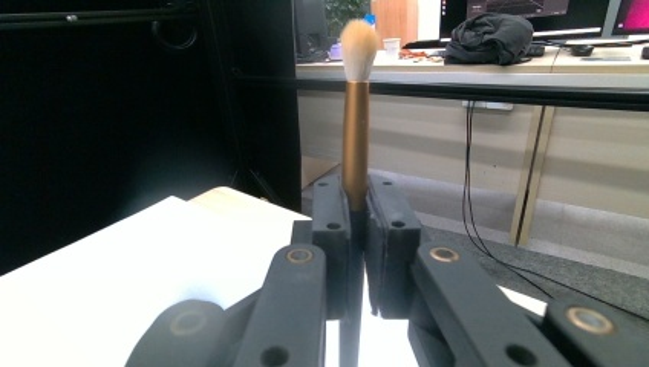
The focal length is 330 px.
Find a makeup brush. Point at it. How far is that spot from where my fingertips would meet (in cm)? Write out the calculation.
Where the fingertips would meet: at (350, 202), depth: about 11.2 cm
Makeup brush: at (358, 38), depth: about 8.6 cm
Ahead = object depth - fingertip depth = 8.6 - 11.2 = -2.6 cm
Right of the fingertips: about 0.0 cm
Down from the fingertips: about -4.4 cm
Distance = sqrt(ahead^2 + right^2 + down^2) = sqrt((-2.6)^2 + 0.0^2 + (-4.4)^2) = 5.1 cm
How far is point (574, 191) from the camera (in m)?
1.195
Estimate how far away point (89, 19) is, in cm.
105.9
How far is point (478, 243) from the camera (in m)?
1.502
